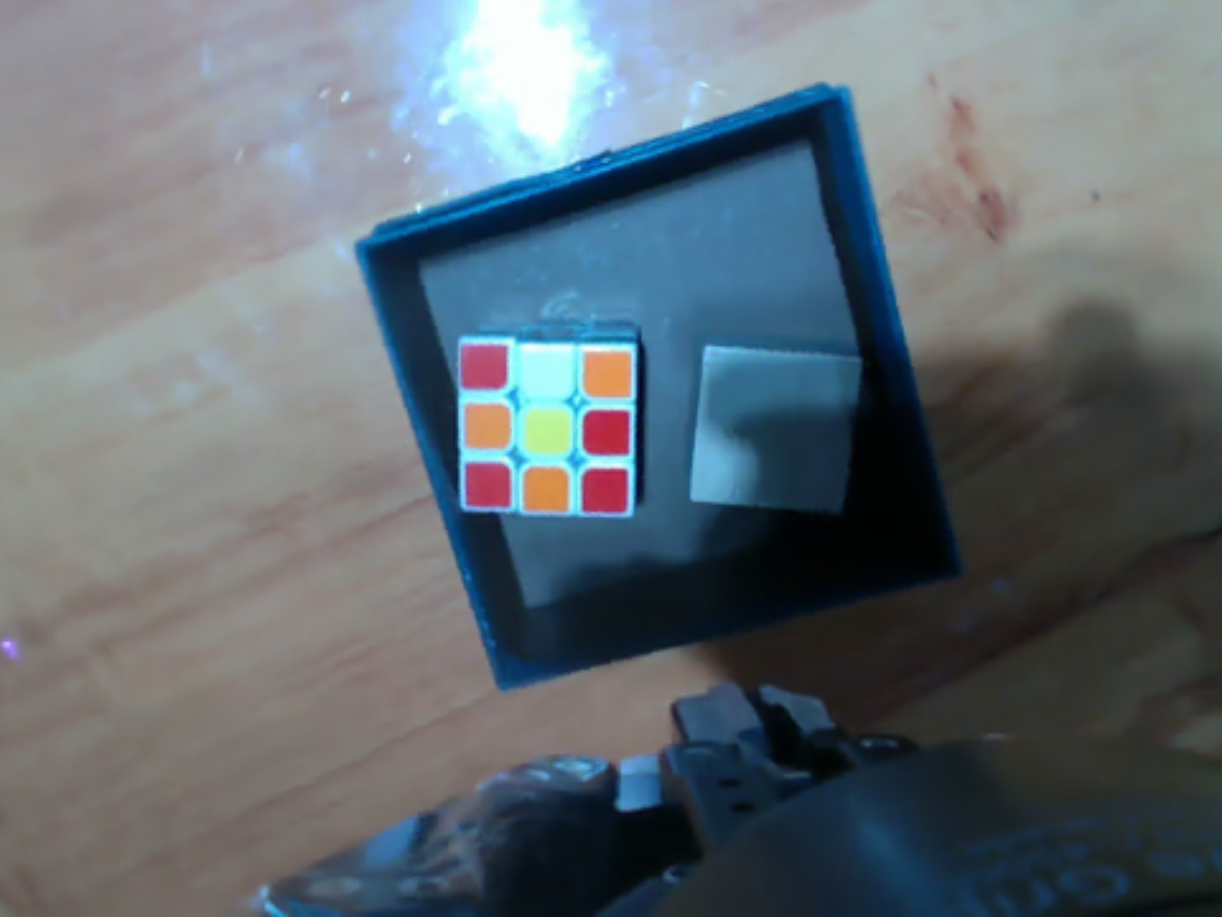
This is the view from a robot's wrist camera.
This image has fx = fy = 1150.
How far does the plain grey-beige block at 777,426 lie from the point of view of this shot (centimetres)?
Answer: 35.8cm
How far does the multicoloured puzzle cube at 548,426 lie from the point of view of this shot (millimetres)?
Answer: 356mm
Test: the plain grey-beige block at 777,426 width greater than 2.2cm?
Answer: Yes
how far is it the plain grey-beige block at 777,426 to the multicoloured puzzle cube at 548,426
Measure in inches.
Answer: 2.8in
